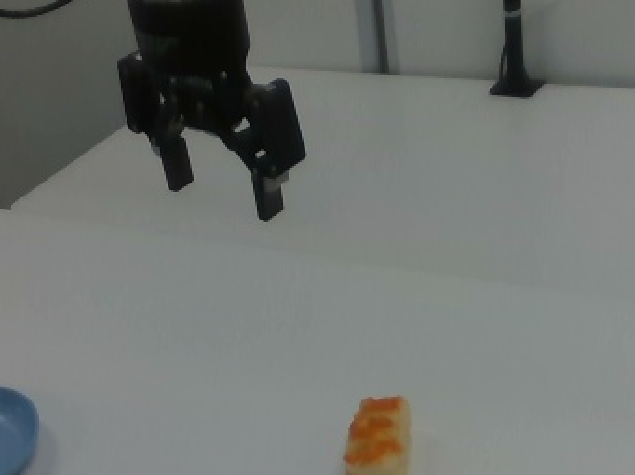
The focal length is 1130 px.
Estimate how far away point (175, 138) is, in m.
0.84
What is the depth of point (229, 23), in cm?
73.7
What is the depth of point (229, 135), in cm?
77.0
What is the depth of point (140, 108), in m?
0.83
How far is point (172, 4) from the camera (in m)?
0.74
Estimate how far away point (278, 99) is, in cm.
75.0
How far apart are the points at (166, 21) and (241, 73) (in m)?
0.06
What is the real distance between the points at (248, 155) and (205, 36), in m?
0.09
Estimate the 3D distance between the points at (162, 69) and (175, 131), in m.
0.10
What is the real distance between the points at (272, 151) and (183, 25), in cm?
10.0
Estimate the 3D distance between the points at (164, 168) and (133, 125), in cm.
3.9
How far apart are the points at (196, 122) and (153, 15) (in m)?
0.09
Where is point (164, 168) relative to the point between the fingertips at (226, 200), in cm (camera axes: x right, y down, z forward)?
-4.7, -2.4, 0.7
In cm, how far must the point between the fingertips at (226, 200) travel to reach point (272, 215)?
5.3
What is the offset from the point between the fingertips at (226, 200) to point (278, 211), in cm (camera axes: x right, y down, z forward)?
4.1, 1.2, -3.4
